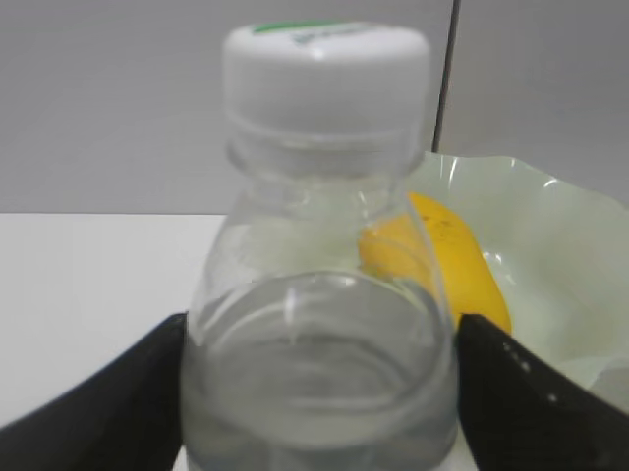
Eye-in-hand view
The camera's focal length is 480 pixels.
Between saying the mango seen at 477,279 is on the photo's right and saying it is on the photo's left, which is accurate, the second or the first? the first
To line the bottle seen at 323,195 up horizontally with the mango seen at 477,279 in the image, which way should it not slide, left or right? left
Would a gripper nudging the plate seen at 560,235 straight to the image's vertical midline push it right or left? left
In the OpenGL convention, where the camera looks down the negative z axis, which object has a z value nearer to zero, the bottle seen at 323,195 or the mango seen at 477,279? the mango
